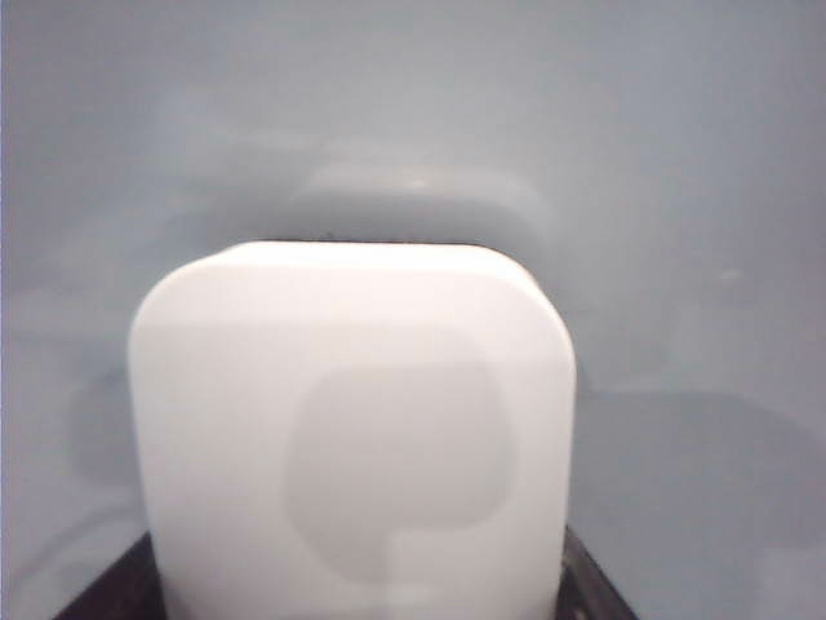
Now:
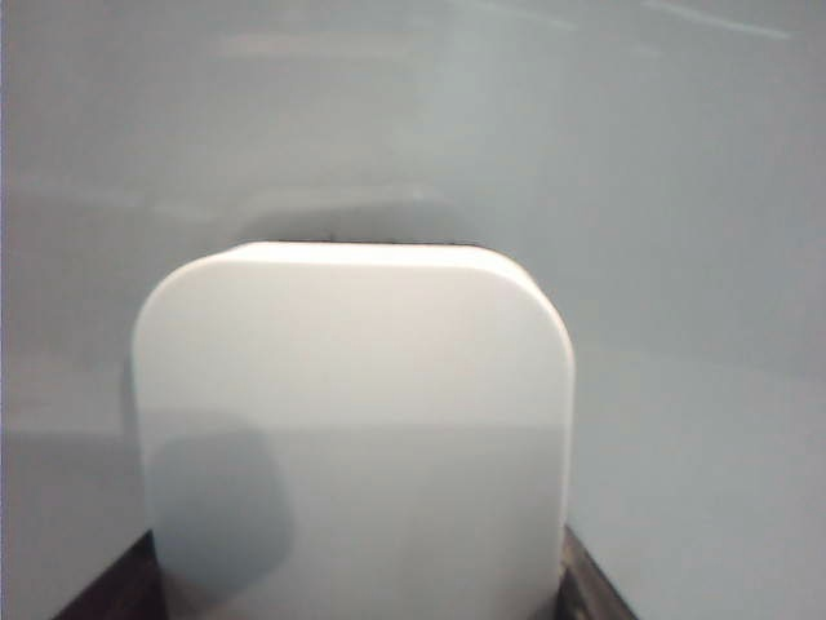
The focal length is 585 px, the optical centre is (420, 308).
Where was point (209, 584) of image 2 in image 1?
moved
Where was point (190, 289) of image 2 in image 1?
moved
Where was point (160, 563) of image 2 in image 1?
on the gripper
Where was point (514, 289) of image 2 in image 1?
moved
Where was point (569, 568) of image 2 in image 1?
on the gripper
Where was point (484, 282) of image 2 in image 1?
moved
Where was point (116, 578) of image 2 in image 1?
on the gripper
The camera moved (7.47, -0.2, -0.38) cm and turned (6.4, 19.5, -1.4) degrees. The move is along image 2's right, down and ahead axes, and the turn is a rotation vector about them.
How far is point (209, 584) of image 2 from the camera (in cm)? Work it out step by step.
In image 1: it moved, so can't triangulate
Depth ≈ 8.9 cm
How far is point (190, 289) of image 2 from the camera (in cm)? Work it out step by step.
In image 1: it moved, so can't triangulate
Depth ≈ 7.8 cm
